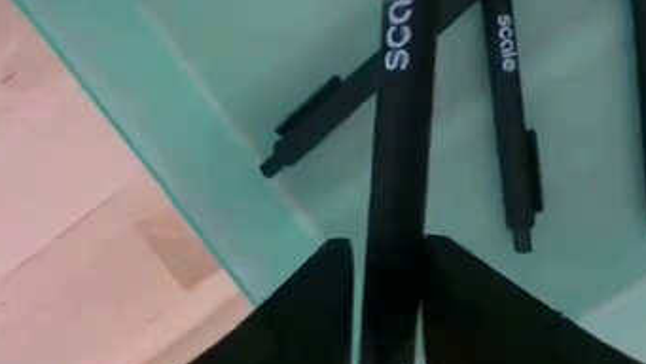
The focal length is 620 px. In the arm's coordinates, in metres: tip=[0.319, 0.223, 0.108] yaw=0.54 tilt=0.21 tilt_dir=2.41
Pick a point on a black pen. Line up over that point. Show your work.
Black pen: at (394, 99)
Spot straight below the gripper: (386, 268)
Error right in the picture ≈ 0.001 m
Error up in the picture ≈ 0.030 m
Picture right, in the arm's axes = (cos(yaw), sin(yaw)) = (cos(0.54), sin(0.54)) = (0.858, 0.514)
Picture up, in the arm's axes = (-sin(yaw), cos(yaw)) = (-0.514, 0.858)
Move = error right × picture right + error up × picture up = 0.001 × (0.858, 0.514) + 0.030 × (-0.514, 0.858) = (-0.015, 0.026) m
New position = tip + move = (0.319, 0.223) + (-0.015, 0.026) = (0.304, 0.249) m
Length of the move = √((-0.015)² + 0.026²) = 0.030 m
Lined up to begin with (within 0.02 m)? 0.030 ≥ 0.02, so no
